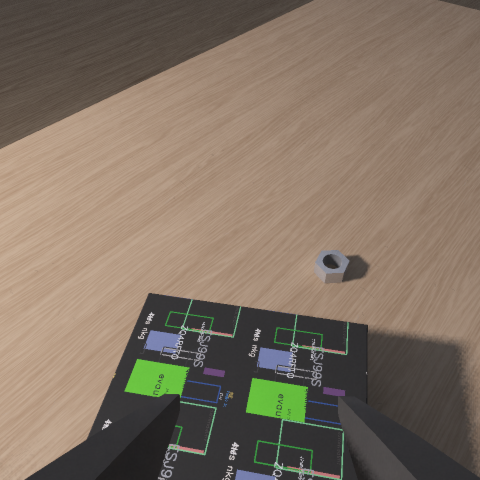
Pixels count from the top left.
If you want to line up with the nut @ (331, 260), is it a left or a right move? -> Right!
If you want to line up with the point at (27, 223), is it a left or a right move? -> Left!
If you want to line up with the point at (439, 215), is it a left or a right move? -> Right!
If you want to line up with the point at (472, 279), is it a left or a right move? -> Right!
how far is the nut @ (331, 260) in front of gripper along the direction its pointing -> That'd be 24.9 centimeters.
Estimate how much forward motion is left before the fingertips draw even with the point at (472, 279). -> 24.3 centimeters more.
